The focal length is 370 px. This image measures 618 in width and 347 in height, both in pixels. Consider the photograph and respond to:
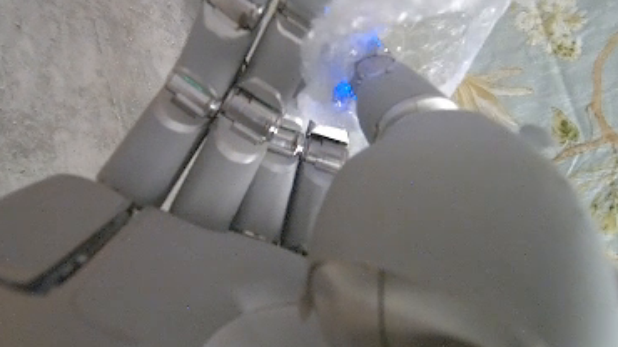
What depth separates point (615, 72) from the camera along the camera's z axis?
0.46m

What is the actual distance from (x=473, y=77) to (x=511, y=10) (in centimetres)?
8.8

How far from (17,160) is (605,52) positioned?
0.68 m

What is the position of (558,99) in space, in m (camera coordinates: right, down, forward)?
(0.308, -0.087, 0.485)

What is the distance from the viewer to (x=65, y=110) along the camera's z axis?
440 mm

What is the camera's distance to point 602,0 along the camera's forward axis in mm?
454

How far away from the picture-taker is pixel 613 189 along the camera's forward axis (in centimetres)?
47.3

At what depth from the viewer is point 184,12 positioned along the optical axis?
75.7 cm

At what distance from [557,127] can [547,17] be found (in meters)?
0.13

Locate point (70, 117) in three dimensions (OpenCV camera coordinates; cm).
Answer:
(-30.4, -6.6, 44.6)

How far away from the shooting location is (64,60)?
45.4 centimetres

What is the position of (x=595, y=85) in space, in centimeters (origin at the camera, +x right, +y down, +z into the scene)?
(33.8, -9.8, 46.7)

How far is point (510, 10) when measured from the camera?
0.50 meters

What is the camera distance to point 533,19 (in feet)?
1.60

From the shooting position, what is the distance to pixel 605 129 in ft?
1.53
